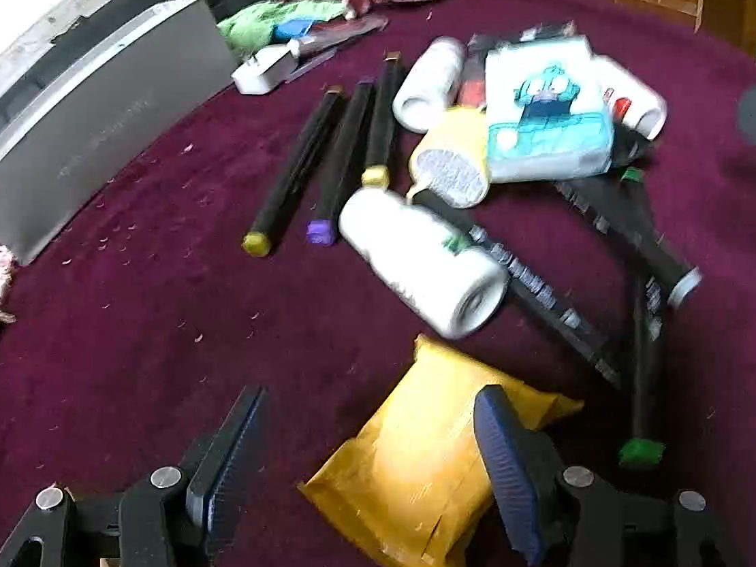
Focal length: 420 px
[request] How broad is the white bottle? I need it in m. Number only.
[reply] 0.035
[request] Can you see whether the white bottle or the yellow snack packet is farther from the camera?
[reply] white bottle
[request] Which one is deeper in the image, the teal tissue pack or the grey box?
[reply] grey box
